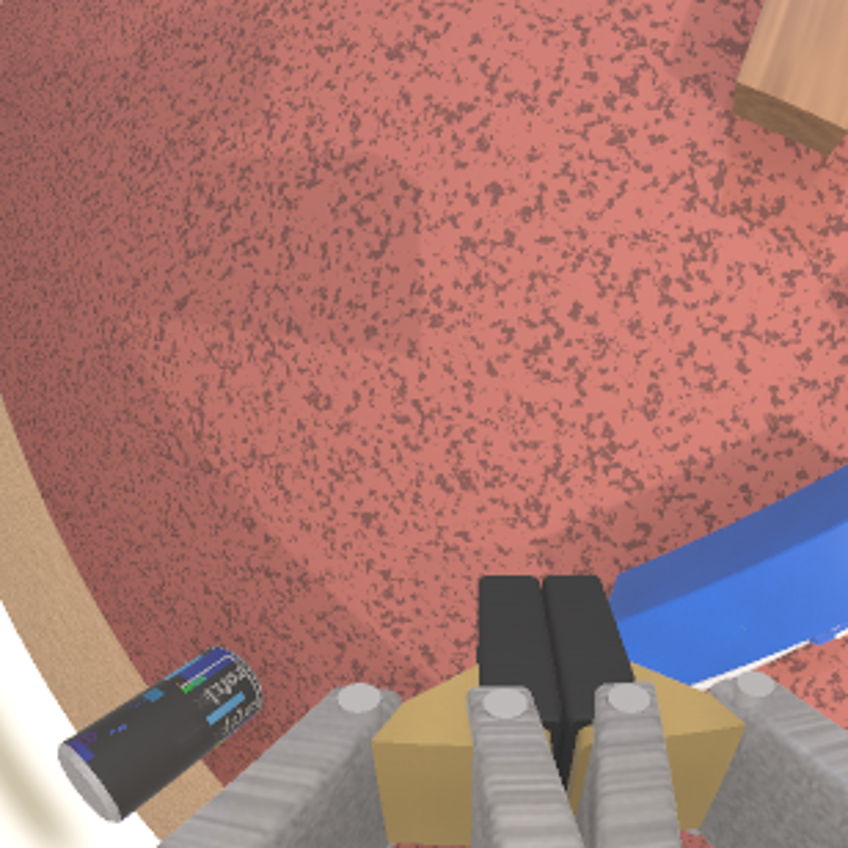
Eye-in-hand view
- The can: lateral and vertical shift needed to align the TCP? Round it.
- 18 centimetres left; 18 centimetres down.
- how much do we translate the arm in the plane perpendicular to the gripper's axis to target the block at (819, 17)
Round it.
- 10 centimetres right; 14 centimetres up.
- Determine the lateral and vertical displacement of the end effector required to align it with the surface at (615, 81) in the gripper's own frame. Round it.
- 4 centimetres right; 13 centimetres up.
